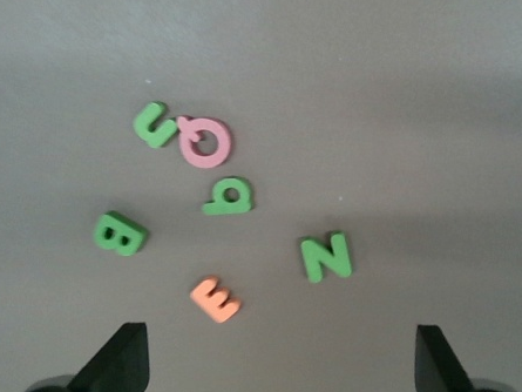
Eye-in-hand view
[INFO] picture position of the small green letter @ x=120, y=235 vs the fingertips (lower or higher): Higher
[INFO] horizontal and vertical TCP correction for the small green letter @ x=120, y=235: Left: 12.0 centimetres, then up: 1.0 centimetres
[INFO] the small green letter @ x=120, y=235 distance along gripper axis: 14.8 centimetres
